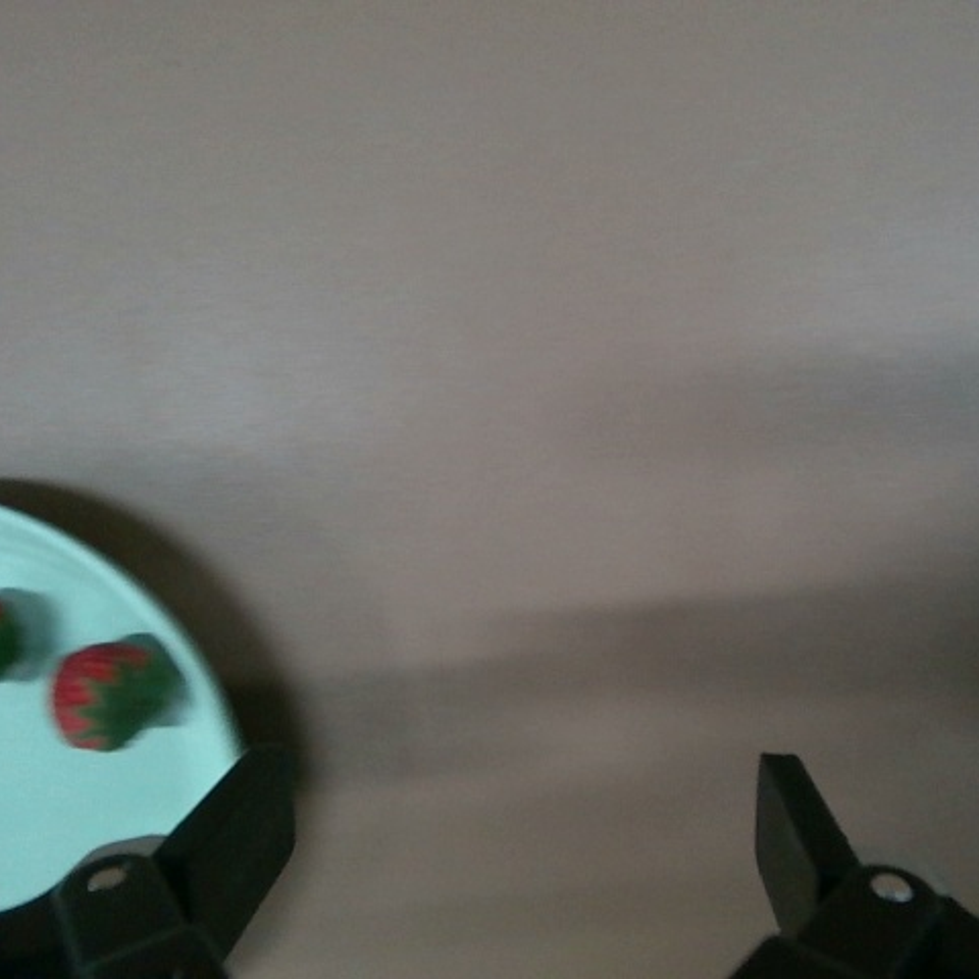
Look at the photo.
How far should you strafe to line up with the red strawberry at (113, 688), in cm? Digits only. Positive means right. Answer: -12.3
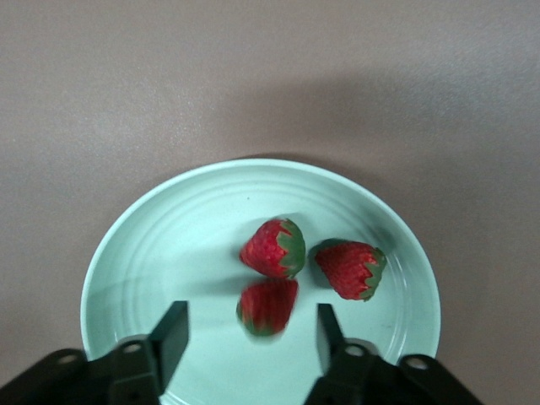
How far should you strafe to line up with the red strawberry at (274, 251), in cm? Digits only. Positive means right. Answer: 1.1
